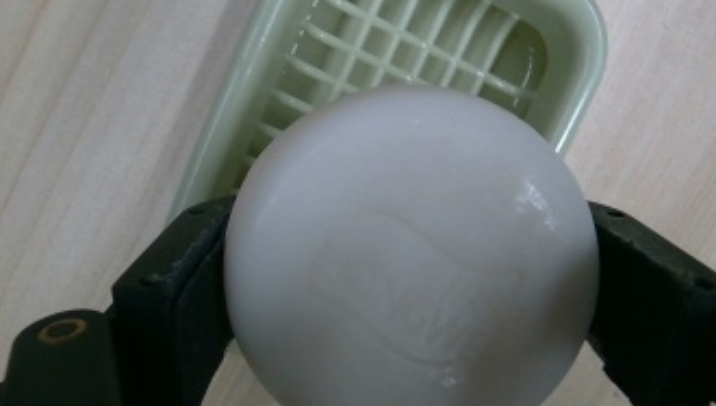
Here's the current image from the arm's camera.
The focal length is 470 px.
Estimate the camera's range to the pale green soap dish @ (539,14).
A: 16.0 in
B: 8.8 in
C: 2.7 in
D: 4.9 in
D
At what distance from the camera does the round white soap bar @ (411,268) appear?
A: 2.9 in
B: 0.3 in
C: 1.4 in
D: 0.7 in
A
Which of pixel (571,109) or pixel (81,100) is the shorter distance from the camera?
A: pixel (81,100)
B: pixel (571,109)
B
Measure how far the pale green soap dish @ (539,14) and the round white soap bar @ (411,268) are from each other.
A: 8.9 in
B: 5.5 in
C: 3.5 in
C
